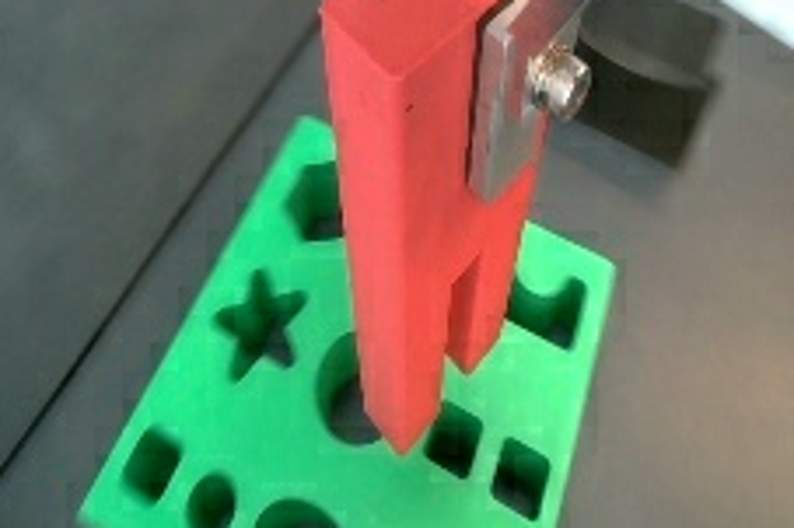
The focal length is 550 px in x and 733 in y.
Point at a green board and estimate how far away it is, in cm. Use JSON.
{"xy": [250, 435], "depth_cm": 30.3}
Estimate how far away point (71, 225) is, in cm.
37.0
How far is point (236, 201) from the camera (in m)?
0.429
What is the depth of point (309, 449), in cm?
29.9
